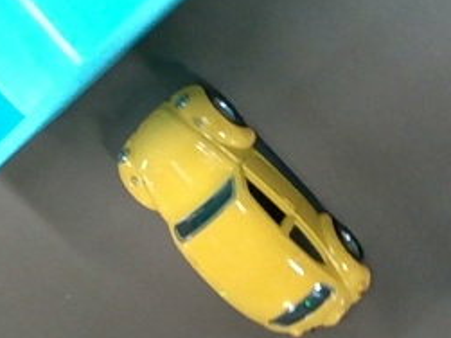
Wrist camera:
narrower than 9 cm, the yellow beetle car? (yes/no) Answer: yes
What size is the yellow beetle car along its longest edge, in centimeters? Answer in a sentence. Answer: At its longest, the yellow beetle car measures roughly 10 cm.
